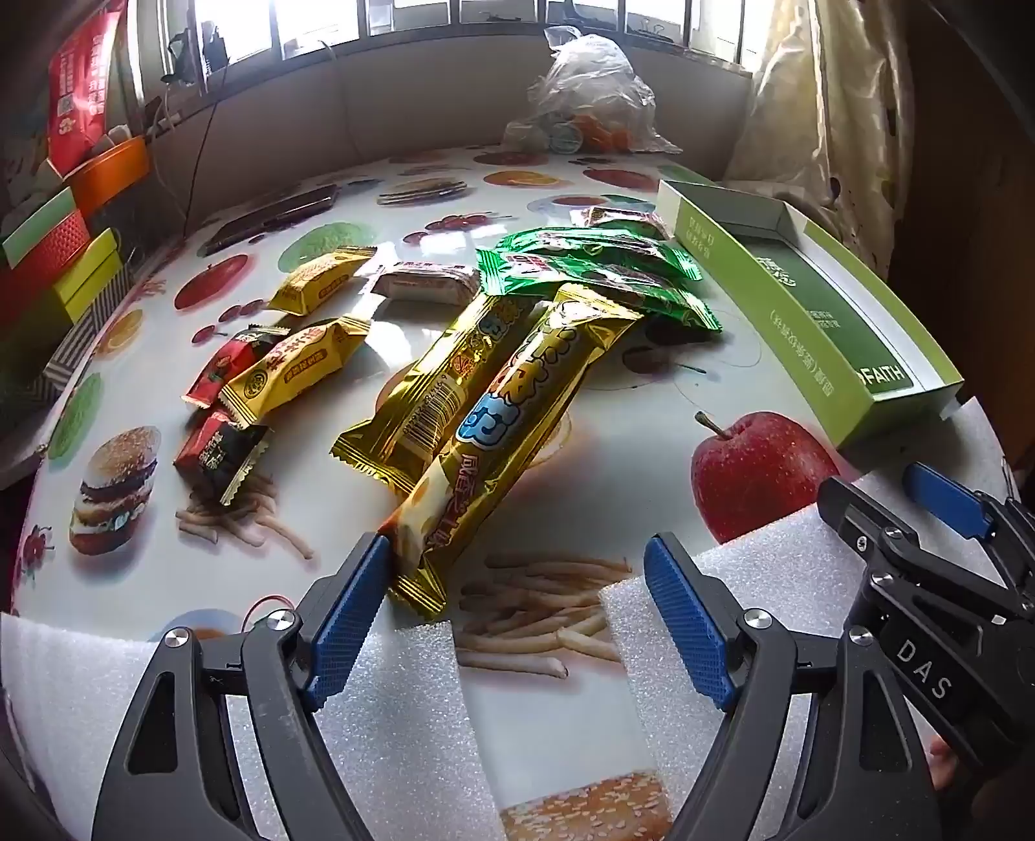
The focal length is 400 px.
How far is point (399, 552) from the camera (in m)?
0.113
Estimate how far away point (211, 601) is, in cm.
11.0
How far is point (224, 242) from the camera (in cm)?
31.5
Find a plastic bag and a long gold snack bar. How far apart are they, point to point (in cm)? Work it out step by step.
Plastic bag: at (590, 103), depth ≈ 38.2 cm
Long gold snack bar: at (519, 410), depth ≈ 12.1 cm
Difference across the image ≈ 43.8 cm
Depth difference = 38.2 − 12.1 = 26.1 cm
Straight-line distance = √(difference across the image² + depth difference²) = √(43.8² + 26.1²) = 51.0 cm
